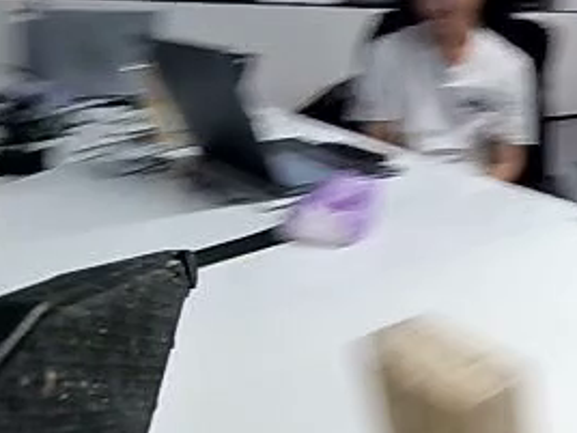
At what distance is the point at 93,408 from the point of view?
0.077m

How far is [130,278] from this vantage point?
0.295ft

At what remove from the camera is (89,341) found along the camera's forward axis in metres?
0.078

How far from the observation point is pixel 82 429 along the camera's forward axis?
75 mm

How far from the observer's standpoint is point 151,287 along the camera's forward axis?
92 mm

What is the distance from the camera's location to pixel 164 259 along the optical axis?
0.333ft

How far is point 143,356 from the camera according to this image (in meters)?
0.089

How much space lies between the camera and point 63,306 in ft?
0.247
